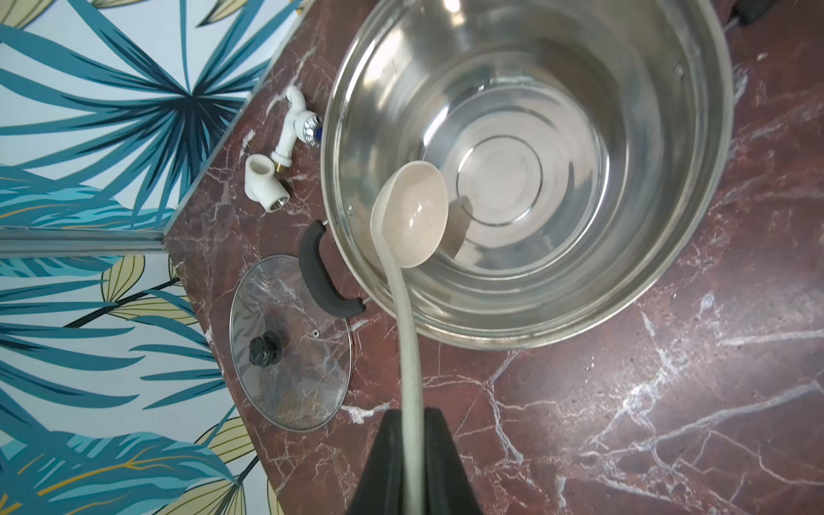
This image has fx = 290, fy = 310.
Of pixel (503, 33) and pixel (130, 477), pixel (503, 33) is lower.
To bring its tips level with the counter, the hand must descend 9.1 inches.
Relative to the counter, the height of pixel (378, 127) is 3.3 inches.
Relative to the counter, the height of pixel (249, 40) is 0.9 inches.
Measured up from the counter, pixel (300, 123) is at 1.3 inches.
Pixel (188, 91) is 2.2 inches above the counter.
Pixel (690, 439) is 0.0 inches above the counter.
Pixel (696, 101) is 4.2 inches above the counter.
